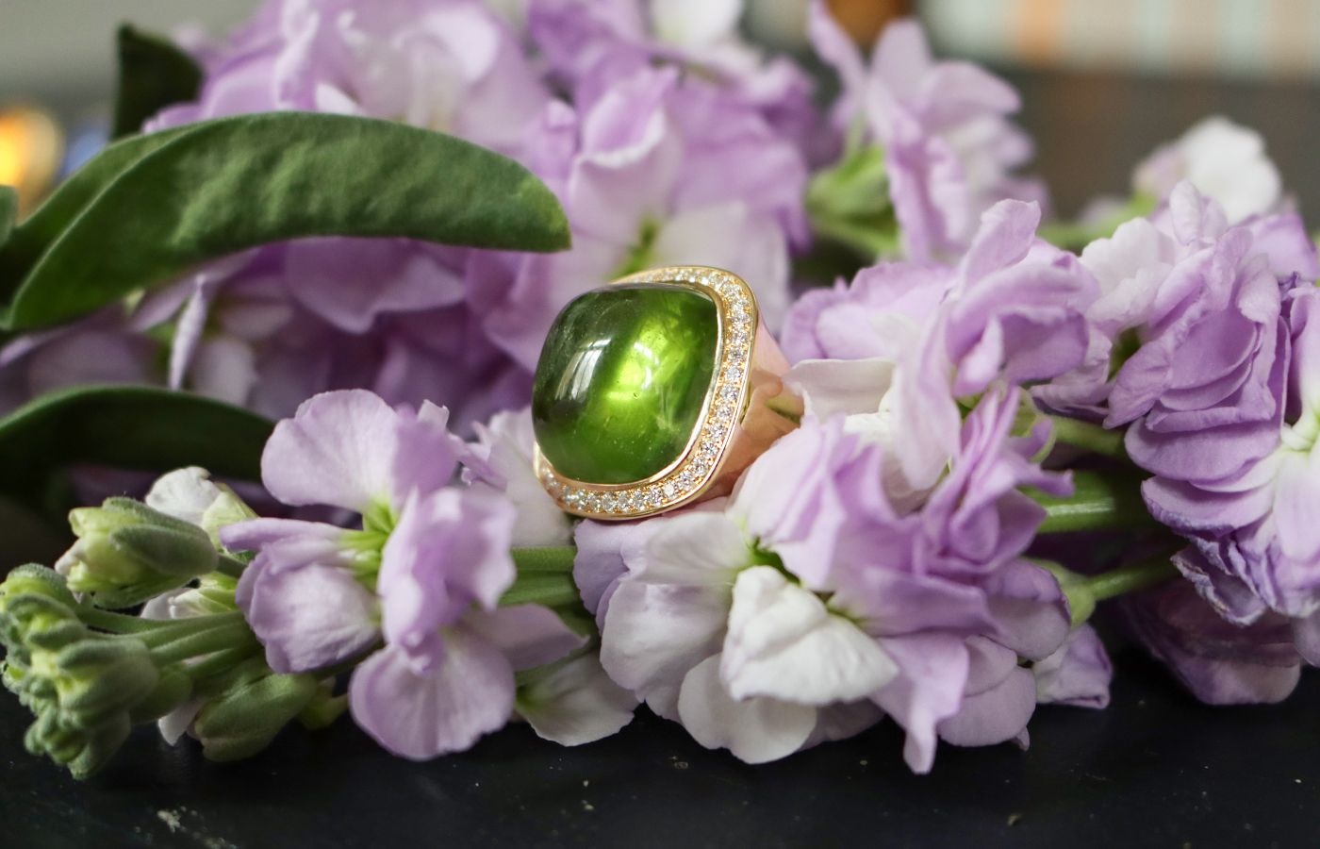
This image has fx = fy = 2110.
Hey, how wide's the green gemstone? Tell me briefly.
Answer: The green gemstone is roughly 18mm across.
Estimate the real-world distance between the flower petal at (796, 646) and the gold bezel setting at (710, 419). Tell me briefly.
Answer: The distance from the flower petal at (796, 646) to the gold bezel setting at (710, 419) is 24mm.
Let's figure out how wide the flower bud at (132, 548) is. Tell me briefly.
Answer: The estimated width of the flower bud at (132, 548) is 7mm.
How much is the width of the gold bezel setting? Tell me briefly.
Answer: A gripper closing on the gold bezel setting needs an opening of about 21mm.
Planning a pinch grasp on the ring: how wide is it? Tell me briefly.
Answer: In reality, the ring is 22mm wide.
